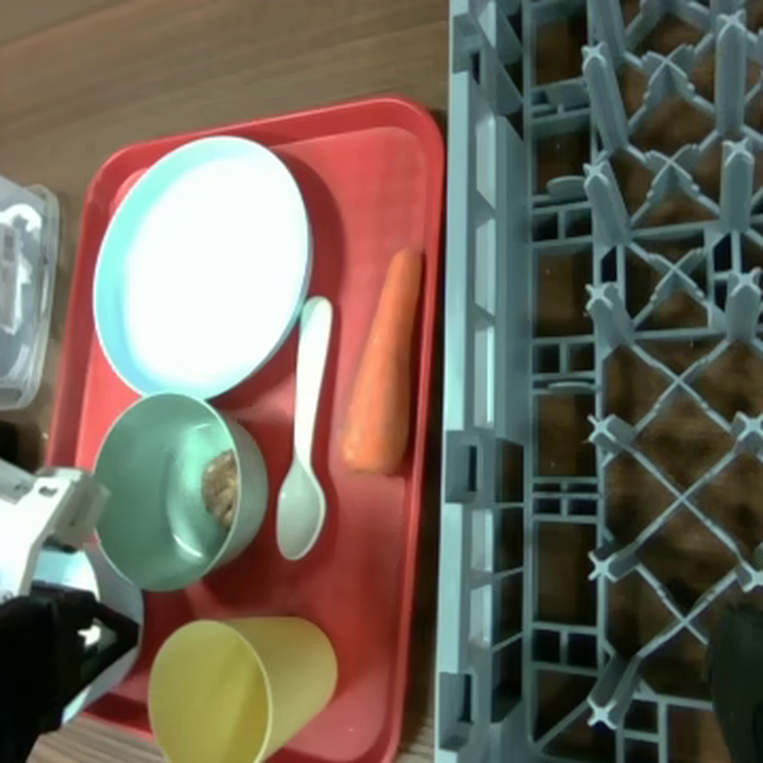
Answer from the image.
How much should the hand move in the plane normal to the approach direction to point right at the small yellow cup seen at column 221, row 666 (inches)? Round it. Go 3 inches to the left and 8 inches down.
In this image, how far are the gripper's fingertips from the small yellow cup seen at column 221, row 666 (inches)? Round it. The gap is 12 inches.
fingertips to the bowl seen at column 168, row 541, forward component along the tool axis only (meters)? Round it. About 0.29 meters along the axis.
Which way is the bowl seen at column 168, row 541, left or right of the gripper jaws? Left, that's it.
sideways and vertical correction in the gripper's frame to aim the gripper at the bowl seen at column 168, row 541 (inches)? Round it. Aligning the claw with the bowl seen at column 168, row 541 in the gripper's frame takes 5 inches to the left and 8 inches down.
